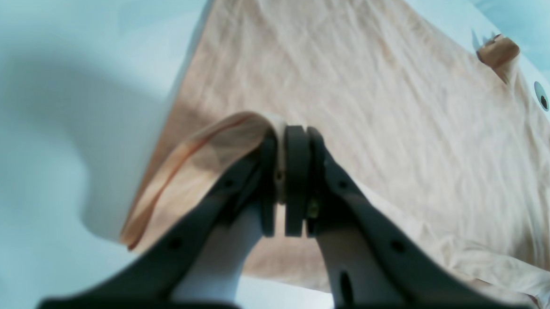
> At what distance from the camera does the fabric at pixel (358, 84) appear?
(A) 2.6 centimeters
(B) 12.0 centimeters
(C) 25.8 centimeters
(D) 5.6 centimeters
(C)
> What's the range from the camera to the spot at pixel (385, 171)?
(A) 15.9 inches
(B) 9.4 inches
(B)
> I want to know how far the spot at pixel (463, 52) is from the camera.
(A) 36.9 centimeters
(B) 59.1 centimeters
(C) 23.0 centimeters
(A)
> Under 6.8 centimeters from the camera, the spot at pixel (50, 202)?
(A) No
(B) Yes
(A)
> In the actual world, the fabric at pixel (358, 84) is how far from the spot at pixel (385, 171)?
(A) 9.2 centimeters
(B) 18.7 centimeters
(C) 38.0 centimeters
(A)
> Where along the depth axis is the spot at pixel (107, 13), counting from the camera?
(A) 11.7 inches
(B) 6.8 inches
(B)
